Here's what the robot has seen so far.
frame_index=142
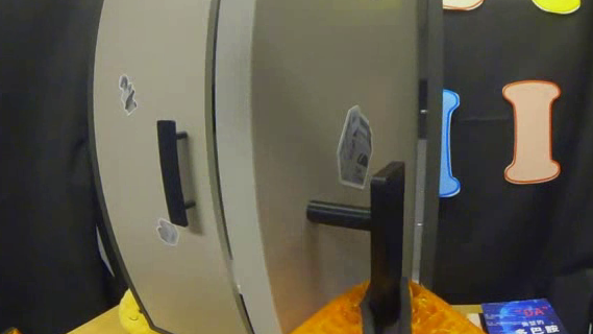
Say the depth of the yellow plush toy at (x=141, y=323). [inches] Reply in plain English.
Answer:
21 inches.
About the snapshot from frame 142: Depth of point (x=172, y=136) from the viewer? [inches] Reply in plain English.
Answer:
Point (x=172, y=136) sits about 13 inches away.
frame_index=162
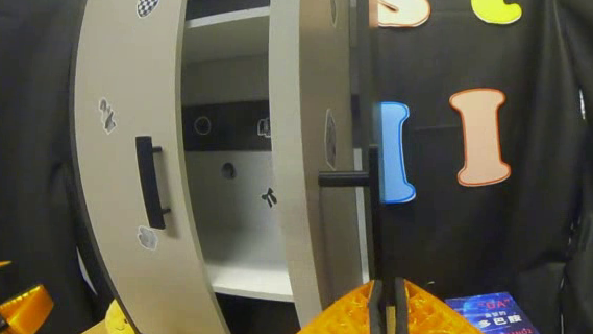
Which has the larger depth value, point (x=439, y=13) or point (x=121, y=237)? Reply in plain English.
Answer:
Looks like point (x=439, y=13).
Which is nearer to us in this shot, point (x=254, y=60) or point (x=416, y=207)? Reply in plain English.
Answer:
Point (x=254, y=60) is nearer.
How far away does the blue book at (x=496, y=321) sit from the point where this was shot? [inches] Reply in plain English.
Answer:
Approximately 19 inches.
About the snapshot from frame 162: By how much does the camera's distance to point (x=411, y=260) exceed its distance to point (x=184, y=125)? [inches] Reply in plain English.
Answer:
Estimated 5 inches.
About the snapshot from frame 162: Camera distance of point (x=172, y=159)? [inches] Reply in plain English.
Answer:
15 inches, roughly.
